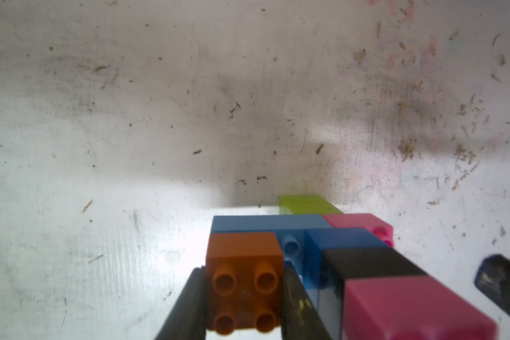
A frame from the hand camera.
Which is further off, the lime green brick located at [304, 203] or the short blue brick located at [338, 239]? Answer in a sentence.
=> Given the lime green brick located at [304, 203] and the short blue brick located at [338, 239], the farther one from the lens is the lime green brick.
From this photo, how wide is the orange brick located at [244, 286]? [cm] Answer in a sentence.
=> The real width of the orange brick located at [244, 286] is roughly 2.7 cm.
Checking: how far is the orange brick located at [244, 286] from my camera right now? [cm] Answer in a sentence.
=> The depth at the orange brick located at [244, 286] is 8.6 cm.
